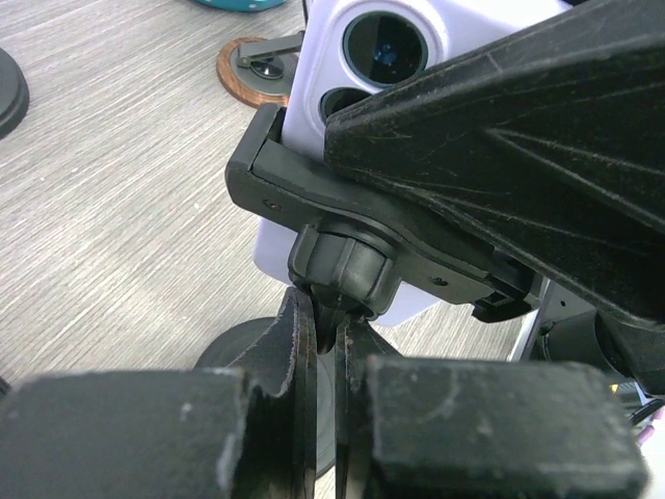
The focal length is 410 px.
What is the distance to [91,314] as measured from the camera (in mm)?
265

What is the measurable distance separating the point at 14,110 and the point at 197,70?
5.99 inches

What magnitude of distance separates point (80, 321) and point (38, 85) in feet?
0.652

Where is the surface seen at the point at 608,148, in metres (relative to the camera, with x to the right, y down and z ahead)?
(0.044, -0.017, 0.065)

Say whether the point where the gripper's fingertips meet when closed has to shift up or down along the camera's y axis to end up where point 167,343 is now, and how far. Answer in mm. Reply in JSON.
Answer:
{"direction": "down", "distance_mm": 43}

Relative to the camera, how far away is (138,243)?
0.294 m

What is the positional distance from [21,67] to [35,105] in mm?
40

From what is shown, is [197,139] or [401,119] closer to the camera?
[401,119]

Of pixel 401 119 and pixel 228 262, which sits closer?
pixel 401 119

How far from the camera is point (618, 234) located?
0.263 ft

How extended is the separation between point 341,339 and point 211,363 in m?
0.198

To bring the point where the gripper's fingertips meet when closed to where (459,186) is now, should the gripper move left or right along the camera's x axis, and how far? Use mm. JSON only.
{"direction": "right", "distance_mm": 30}

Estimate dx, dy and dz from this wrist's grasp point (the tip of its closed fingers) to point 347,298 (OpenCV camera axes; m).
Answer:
(0.007, -0.006, -0.043)

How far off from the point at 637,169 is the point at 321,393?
255 mm

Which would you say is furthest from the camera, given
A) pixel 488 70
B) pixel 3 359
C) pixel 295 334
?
pixel 3 359

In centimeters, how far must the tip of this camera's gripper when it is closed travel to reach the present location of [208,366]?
15.4

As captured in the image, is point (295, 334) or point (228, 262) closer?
point (295, 334)

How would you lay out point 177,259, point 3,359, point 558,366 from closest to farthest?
point 558,366
point 3,359
point 177,259

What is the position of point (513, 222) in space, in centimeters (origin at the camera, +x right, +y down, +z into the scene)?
(3.9, -0.6, 8.7)

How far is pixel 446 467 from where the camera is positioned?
0.030m

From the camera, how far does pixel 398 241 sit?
0.103m

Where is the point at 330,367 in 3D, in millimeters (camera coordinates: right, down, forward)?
(-2, 84, 298)

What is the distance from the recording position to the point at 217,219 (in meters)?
0.323

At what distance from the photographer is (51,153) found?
300 millimetres

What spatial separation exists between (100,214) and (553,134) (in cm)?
30.6

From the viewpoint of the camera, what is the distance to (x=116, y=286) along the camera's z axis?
27.7 centimetres

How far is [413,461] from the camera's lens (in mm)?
30
